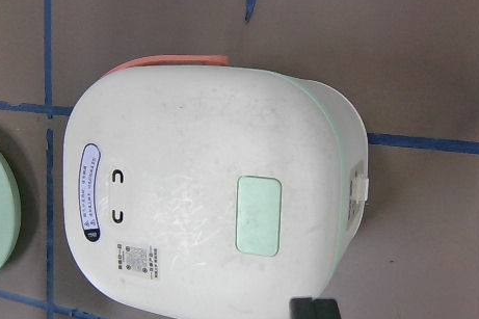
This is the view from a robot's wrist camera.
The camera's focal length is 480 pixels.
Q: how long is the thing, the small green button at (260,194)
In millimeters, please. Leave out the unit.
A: 44
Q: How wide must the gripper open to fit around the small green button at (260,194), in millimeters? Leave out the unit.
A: 25
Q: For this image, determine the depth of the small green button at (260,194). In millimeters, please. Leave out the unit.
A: 268
